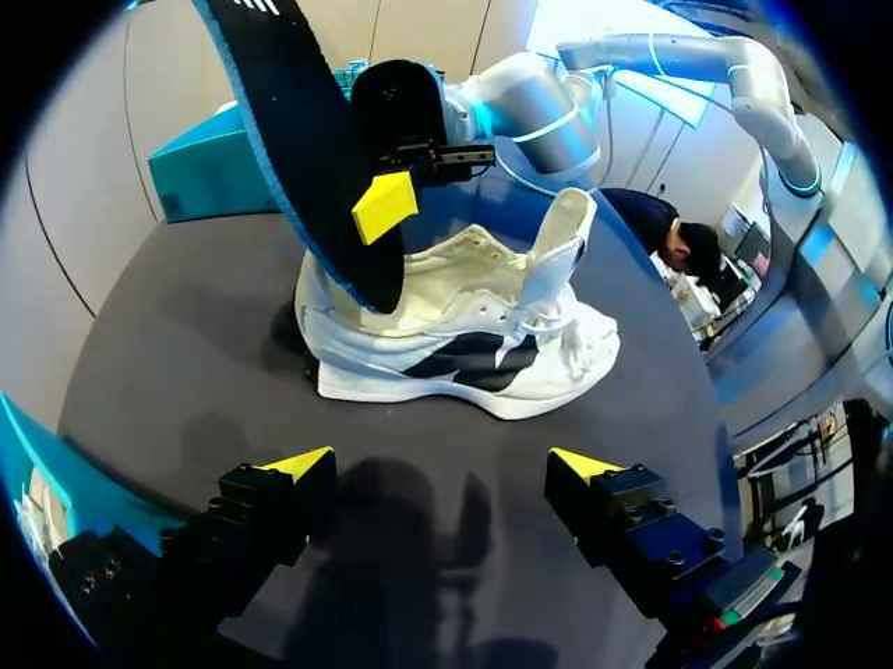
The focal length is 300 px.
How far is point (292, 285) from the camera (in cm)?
28.7
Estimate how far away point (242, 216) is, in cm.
34.4
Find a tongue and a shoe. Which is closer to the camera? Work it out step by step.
Tongue: pixel (556, 257), depth ≈ 13.2 cm
Shoe: pixel (489, 328), depth ≈ 18.2 cm
Depths: 13.2 < 18.2
Closer: tongue
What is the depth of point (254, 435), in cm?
19.6
